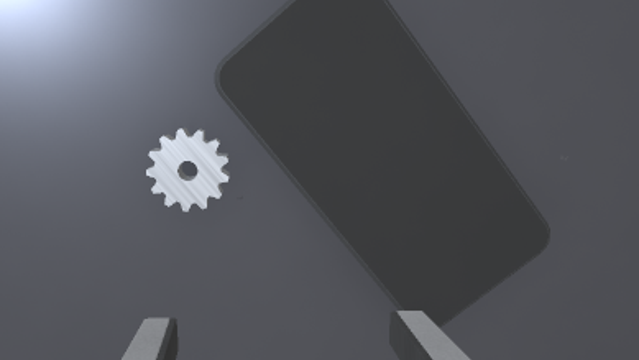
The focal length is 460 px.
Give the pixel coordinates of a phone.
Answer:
(381, 145)

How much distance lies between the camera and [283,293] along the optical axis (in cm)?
20.6

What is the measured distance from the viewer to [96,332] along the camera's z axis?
0.634ft

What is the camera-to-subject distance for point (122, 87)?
0.594 ft

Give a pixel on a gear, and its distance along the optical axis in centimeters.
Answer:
(179, 183), 17.8 centimeters

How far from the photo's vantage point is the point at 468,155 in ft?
0.665

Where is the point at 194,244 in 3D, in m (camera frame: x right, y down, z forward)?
(-0.055, 0.028, 0.196)

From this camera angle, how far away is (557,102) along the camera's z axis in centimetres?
21.5

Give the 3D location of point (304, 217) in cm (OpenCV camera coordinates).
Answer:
(-0.8, 1.7, 20.3)

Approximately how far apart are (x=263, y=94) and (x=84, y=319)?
0.127 meters

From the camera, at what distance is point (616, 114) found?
0.220 meters

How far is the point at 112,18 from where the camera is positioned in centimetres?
17.7

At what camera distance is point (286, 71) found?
0.184 m

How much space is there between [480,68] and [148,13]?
0.447 ft
